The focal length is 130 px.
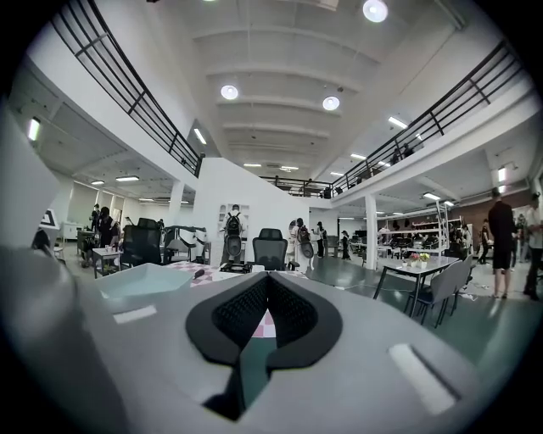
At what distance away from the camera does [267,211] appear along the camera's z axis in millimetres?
4146

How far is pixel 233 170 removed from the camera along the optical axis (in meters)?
4.377

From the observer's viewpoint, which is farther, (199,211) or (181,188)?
(199,211)

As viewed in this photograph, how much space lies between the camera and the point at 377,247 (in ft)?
10.496

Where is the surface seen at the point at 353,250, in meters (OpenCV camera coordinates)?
(4.628, 2.078, 6.193)

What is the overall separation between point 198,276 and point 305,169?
9.585m

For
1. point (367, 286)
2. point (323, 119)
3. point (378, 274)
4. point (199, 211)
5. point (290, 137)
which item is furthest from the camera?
point (290, 137)

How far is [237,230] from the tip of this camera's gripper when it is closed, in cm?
272.4

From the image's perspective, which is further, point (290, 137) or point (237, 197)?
point (290, 137)

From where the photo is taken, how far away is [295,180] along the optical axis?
6.215m

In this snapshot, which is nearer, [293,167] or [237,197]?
[237,197]

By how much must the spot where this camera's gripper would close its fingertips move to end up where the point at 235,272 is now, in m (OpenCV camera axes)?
(-0.218, 0.345, 0.688)

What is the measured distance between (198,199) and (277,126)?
5119 mm

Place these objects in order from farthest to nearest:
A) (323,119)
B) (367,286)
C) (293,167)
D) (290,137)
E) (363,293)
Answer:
(293,167)
(290,137)
(323,119)
(367,286)
(363,293)

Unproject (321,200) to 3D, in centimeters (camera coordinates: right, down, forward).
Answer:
(250.4, -58.9, 583.3)

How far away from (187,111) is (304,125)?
5.178 meters

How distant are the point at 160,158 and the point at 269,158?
674.4 centimetres

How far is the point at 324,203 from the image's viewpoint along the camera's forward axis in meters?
5.815

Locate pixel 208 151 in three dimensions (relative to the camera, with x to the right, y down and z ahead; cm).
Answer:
(-362.4, -366.8, 681.4)

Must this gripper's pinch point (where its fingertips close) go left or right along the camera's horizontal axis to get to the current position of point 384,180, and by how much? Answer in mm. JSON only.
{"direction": "right", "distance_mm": 3225}

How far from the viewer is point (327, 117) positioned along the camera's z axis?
487.6cm

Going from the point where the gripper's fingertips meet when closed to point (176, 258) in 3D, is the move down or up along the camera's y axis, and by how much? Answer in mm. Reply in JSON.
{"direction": "down", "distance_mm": 912}

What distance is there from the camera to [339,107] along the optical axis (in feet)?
13.771

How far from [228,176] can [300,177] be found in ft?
22.306

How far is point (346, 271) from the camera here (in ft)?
11.052

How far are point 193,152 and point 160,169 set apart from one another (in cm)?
194.3

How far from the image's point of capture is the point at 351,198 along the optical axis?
4345mm
